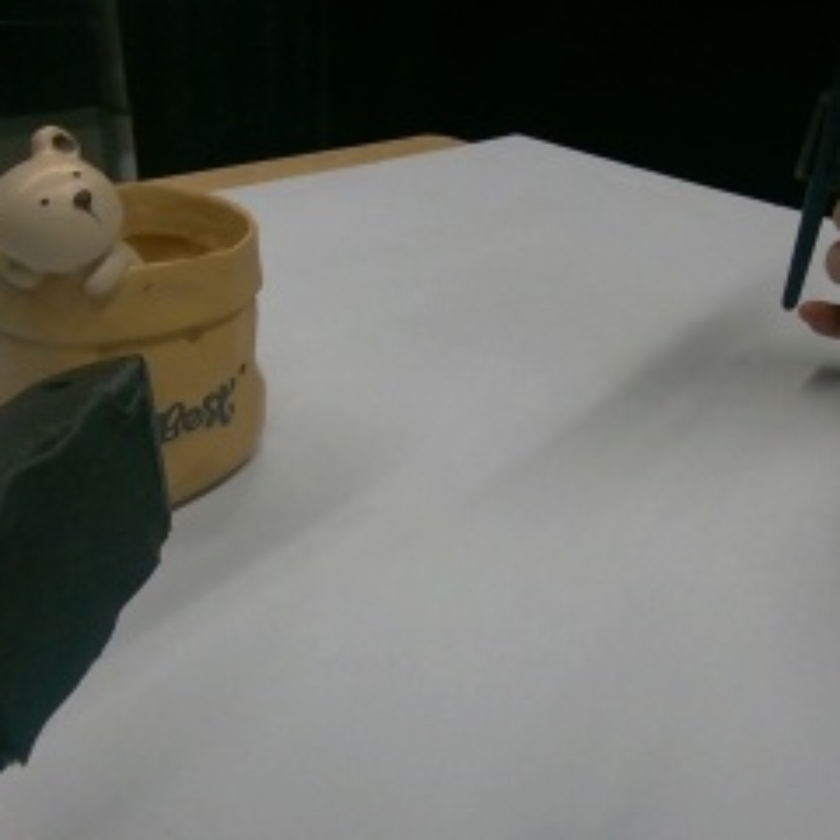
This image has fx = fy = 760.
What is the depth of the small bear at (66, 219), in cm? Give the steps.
Real span ≈ 3.3 cm
Opposite edges: (1, 279), (107, 182)
Apparent span = √((107 − 1)² + (279 − 182)²) = 144 px
Distance = focal length × real span ÷ apparent span = 760 × 3.3 ÷ 144 = 17.4 cm
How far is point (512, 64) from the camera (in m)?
1.229
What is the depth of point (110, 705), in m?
0.170
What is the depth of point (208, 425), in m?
0.220
